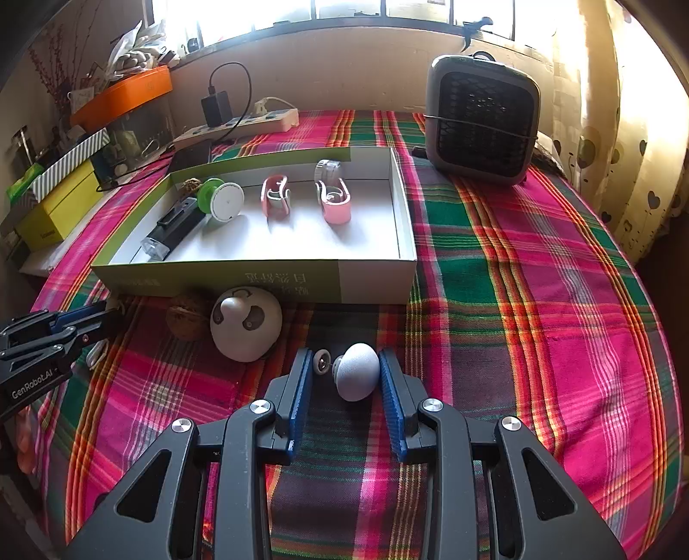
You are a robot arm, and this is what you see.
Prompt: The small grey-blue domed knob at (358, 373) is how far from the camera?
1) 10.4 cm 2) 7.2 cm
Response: 1

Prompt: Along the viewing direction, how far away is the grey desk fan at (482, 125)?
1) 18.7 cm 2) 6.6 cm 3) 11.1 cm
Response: 1

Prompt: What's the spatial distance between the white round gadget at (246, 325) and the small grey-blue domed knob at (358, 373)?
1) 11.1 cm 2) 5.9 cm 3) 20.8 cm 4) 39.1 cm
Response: 2

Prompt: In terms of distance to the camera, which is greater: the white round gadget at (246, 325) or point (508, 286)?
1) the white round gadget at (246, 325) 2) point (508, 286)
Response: 2

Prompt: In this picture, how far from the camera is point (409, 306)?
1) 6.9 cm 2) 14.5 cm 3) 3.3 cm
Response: 2

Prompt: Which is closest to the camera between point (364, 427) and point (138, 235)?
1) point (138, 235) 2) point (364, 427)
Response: 2

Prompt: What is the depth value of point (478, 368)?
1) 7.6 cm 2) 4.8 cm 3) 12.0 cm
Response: 3

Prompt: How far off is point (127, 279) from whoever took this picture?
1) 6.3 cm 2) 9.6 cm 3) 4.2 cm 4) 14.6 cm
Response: 4

